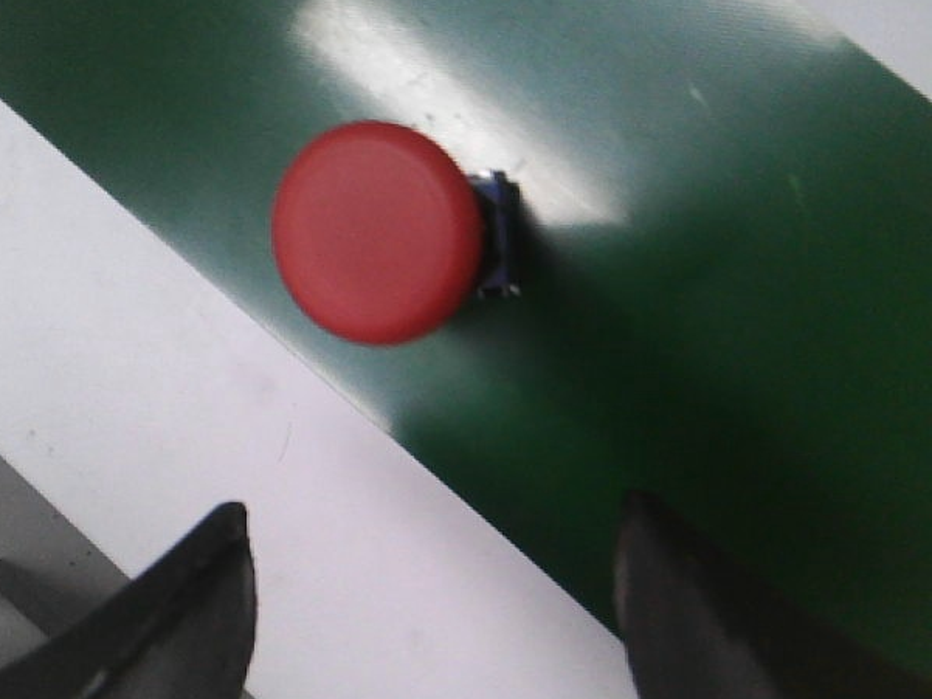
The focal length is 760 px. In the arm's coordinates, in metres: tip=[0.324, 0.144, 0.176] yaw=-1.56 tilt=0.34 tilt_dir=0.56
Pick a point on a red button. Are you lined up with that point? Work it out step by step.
Red button: at (376, 219)
Where the gripper would land: (508, 443)
Offset right in the picture ≈ -0.014 m
Offset up in the picture ≈ 0.054 m
Picture right, in the arm's axes = (cos(yaw), sin(yaw)) = (cos(-1.56), sin(-1.56)) = (0.011, -1.000)
Picture up, in the arm's axes = (-sin(yaw), cos(yaw)) = (1.000, 0.011)
Move = offset right × picture right + offset up × picture up = -0.014 × (0.011, -1.000) + 0.054 × (1.000, 0.011) = (0.054, 0.015) m
Goal = tip + move = (0.324, 0.144) + (0.054, 0.015) = (0.378, 0.159) m
Length of the move = √(0.054² + 0.015²) = 0.056 m
Lined up (within 0.02 m)? 0.056 ≥ 0.02, so no
